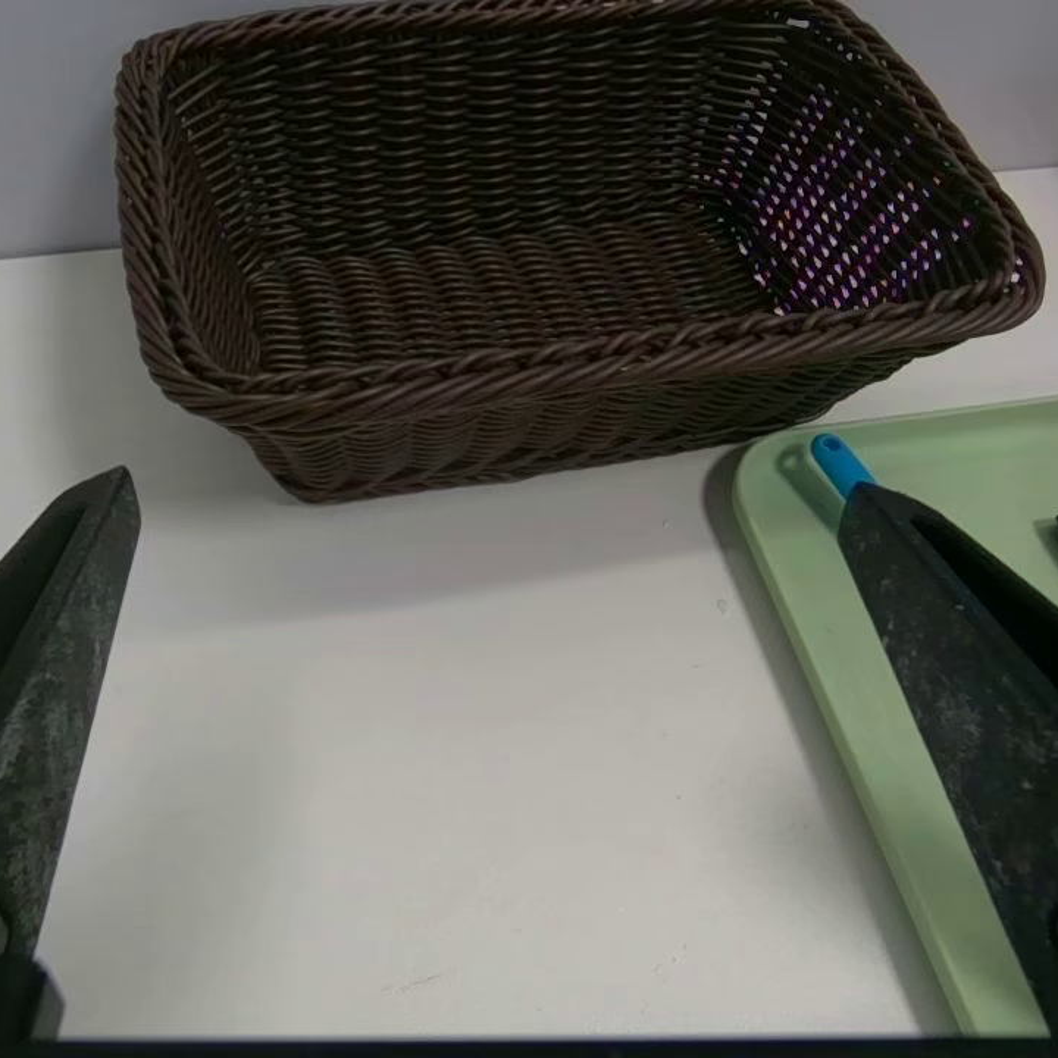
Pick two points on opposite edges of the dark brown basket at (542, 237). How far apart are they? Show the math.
Physical size ≈ 29.6 cm
Opposite edges: (129, 277), (988, 173)
Size in the image = √((988 − 129)² + (277 − 173)²) = 865 px
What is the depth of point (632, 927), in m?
0.28
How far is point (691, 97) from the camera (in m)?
0.42
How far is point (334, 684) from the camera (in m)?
0.33
